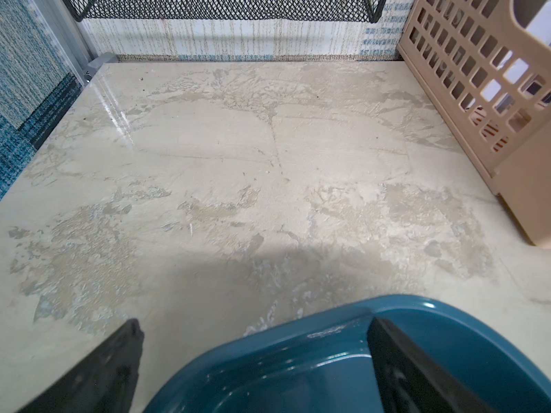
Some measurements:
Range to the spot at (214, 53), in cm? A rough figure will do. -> 35 centimeters
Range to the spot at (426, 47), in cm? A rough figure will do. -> 30 centimeters
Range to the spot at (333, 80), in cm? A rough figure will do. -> 31 centimeters
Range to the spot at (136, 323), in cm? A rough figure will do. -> 9 centimeters
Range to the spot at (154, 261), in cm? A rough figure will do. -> 17 centimeters
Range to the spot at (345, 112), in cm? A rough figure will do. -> 28 centimeters
